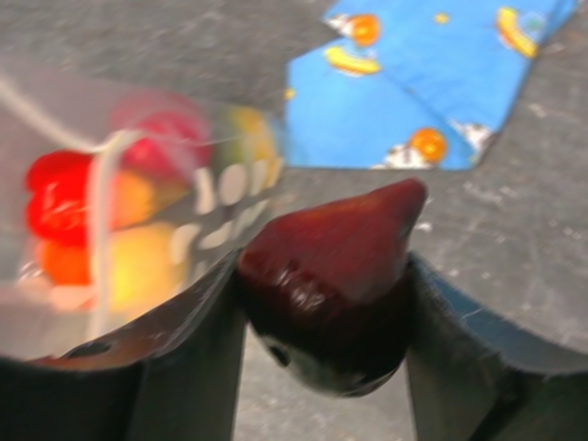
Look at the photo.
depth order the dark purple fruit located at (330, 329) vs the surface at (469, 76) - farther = the surface at (469, 76)
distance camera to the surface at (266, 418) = 40.8 cm
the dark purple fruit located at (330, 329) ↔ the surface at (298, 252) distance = 2.1 cm
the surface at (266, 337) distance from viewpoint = 12.4 cm
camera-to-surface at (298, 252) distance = 11.9 cm
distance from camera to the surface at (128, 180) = 31.2 cm
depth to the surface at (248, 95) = 45.0 cm
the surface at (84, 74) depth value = 49.3 cm
